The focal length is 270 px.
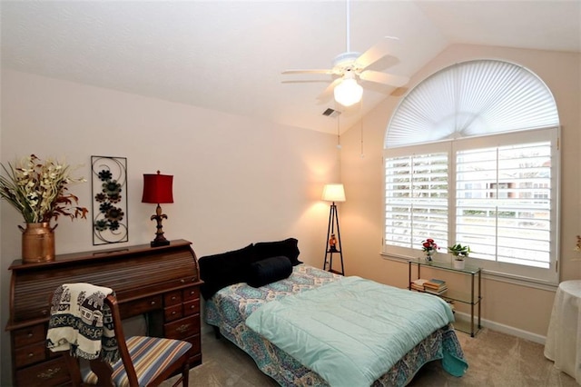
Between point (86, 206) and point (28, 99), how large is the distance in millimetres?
932

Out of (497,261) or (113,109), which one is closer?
(113,109)

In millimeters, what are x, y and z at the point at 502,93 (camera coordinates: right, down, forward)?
(2404, -1137, 3090)

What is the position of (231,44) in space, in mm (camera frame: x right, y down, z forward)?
(-529, -1340, 2461)

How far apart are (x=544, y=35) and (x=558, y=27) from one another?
0.20 meters

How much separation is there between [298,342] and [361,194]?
9.39ft

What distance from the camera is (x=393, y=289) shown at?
8.95ft

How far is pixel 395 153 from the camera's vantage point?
3926 millimetres

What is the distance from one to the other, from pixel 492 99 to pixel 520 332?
8.53 ft

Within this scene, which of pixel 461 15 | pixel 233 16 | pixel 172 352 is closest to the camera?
pixel 172 352

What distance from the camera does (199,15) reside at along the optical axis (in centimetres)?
212

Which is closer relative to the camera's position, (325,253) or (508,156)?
(508,156)

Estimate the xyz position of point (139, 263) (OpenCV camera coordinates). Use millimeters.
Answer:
(-1291, 601, 2328)

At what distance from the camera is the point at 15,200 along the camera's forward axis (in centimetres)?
192

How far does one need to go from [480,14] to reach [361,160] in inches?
88.7

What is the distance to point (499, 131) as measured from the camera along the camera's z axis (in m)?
3.06

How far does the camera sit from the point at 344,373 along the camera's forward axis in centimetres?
160

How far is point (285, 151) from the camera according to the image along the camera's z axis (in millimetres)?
3930

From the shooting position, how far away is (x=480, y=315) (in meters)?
3.21

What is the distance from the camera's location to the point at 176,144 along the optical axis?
113 inches

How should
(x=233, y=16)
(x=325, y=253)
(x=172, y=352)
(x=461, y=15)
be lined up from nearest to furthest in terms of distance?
(x=172, y=352), (x=233, y=16), (x=461, y=15), (x=325, y=253)

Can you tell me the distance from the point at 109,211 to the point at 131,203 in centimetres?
19

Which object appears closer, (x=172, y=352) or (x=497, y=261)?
(x=172, y=352)
